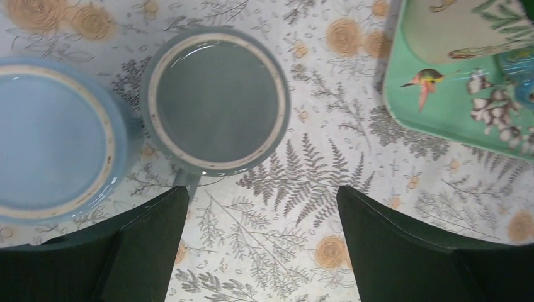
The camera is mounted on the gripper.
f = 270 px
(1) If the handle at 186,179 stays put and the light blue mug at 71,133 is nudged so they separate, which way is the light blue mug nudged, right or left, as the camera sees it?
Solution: left
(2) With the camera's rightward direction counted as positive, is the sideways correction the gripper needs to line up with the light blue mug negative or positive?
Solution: negative
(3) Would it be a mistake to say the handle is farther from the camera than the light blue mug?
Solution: no
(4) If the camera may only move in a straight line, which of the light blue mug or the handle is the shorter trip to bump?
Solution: the light blue mug
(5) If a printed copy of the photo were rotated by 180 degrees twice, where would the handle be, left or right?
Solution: left
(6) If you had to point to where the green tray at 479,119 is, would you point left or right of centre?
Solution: right
